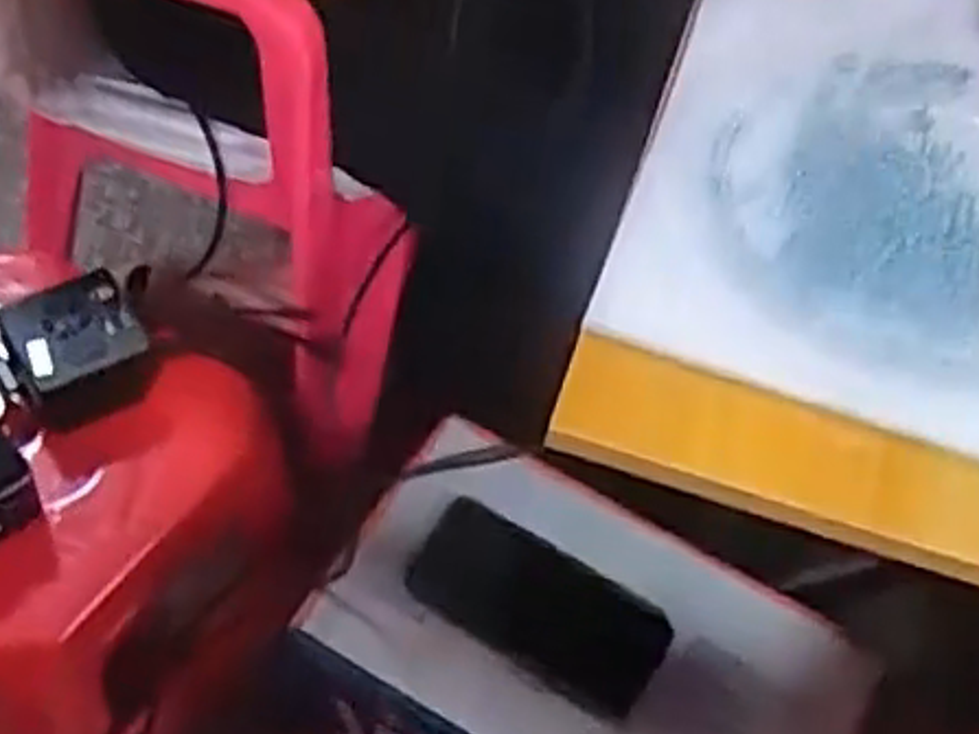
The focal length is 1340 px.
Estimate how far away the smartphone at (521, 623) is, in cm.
87.3
